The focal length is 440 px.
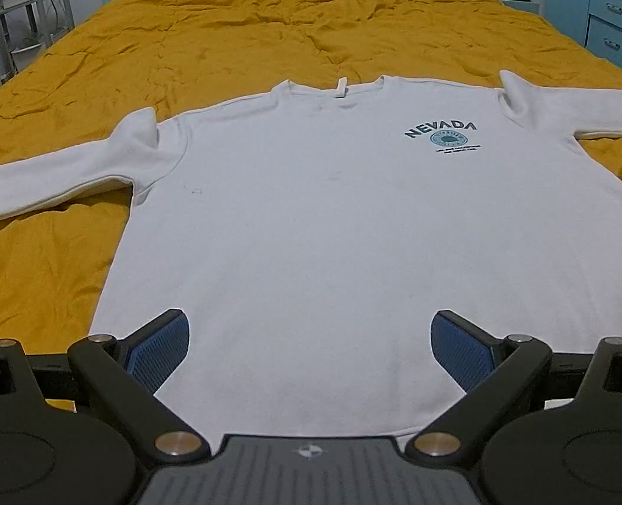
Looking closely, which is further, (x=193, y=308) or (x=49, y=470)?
(x=193, y=308)

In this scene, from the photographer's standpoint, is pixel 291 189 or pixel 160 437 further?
pixel 291 189

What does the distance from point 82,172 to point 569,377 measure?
539 mm

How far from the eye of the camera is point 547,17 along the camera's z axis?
2.000m

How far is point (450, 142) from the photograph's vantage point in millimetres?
506

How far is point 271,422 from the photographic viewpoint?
22.9cm

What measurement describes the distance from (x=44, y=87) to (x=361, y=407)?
95.8cm

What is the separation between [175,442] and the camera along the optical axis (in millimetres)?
63

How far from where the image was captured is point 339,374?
252mm

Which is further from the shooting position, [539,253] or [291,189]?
[291,189]

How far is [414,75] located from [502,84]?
0.511ft

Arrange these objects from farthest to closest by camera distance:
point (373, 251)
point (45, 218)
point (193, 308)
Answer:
point (45, 218) → point (373, 251) → point (193, 308)

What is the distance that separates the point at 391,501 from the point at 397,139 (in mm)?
512

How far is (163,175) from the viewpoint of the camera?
0.475 m

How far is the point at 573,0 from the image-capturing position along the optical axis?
1734 mm

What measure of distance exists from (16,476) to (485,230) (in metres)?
0.369

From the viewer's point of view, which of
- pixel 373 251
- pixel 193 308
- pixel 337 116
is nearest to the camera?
pixel 193 308

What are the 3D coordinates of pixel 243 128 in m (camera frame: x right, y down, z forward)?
(-0.092, -0.166, 0.568)

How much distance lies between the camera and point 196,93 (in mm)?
683

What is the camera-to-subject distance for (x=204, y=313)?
0.297m

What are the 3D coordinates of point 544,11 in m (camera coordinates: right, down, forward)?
(1.386, -1.374, 2.014)

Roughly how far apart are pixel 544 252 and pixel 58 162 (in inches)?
22.54

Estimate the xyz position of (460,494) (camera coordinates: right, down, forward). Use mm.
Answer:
(21, 34, 52)
